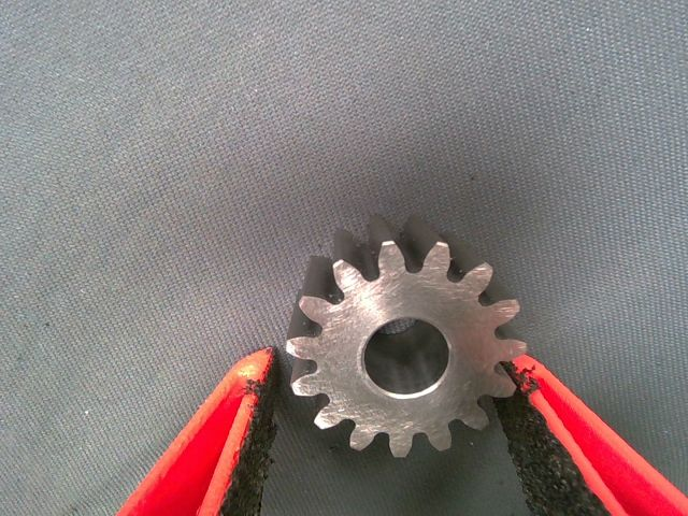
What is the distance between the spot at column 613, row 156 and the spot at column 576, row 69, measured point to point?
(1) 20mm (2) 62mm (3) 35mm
1
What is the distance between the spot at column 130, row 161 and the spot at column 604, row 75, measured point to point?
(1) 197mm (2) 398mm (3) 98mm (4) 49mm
3
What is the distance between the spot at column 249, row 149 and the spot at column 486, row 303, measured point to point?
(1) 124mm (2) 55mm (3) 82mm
2
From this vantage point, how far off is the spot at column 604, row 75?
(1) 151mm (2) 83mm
2
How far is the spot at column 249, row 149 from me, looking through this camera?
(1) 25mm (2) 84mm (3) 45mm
2
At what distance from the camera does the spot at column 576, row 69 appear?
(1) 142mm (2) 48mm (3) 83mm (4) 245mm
3
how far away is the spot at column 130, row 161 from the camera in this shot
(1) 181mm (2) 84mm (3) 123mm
2
